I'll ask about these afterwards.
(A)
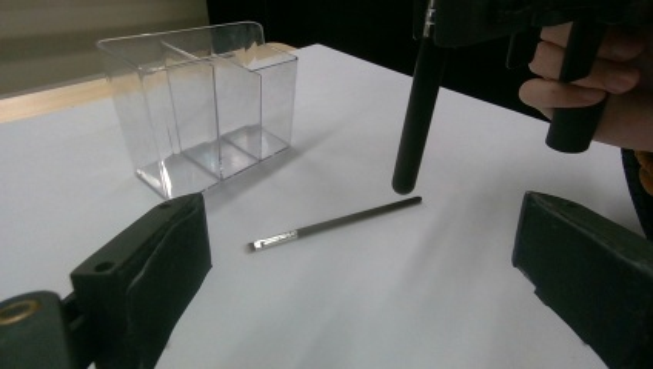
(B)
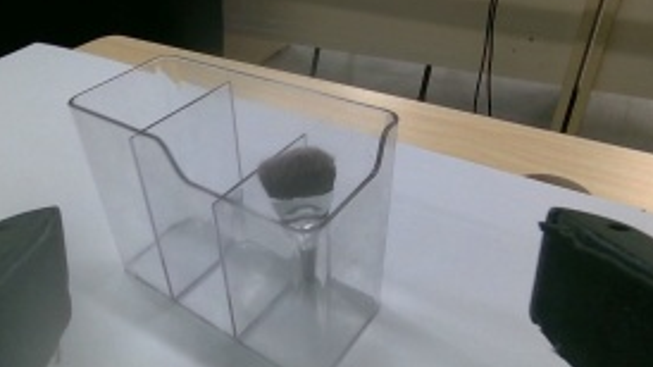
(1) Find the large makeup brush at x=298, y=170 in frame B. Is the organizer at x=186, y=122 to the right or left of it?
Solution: Left
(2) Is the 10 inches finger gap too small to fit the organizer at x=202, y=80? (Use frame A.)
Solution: No
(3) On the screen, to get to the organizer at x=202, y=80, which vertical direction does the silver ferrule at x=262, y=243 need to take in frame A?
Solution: Up
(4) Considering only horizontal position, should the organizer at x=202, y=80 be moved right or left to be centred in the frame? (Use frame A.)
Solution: Right
